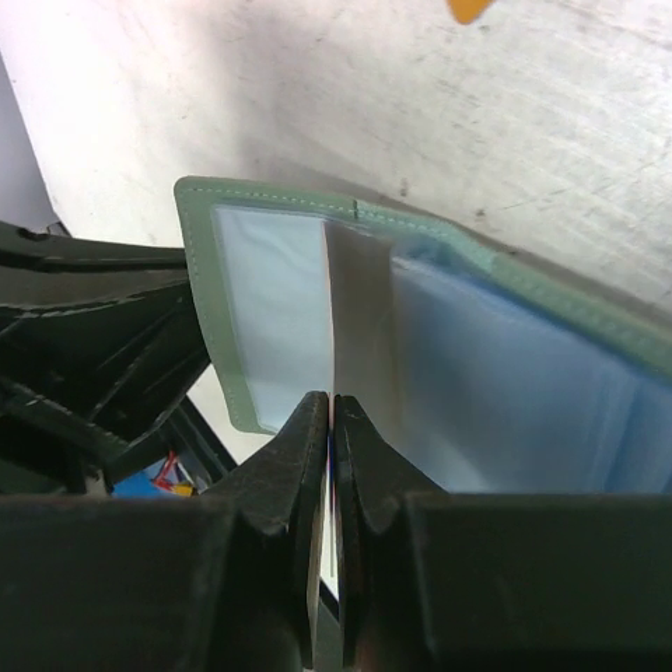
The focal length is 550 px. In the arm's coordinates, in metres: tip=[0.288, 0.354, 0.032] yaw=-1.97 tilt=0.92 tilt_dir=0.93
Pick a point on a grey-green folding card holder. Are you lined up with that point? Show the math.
Grey-green folding card holder: at (326, 328)
Spot straight below the gripper: (393, 368)
Error right in the image ≈ -0.023 m
Error up in the image ≈ 0.003 m
Image right, in the arm's axes = (cos(yaw), sin(yaw)) = (cos(-1.97), sin(-1.97)) = (-0.389, -0.921)
Image up, in the arm's axes = (-sin(yaw), cos(yaw)) = (0.921, -0.389)
Move = error right × image right + error up × image up = -0.023 × (-0.389, -0.921) + 0.003 × (0.921, -0.389) = (0.012, 0.020) m
Target = tip + move = (0.288, 0.354) + (0.012, 0.020) = (0.300, 0.374) m
Distance to move = √(0.012² + 0.020²) = 0.023 m
Lined up (within 0.02 m)? 0.023 ≥ 0.02, so no
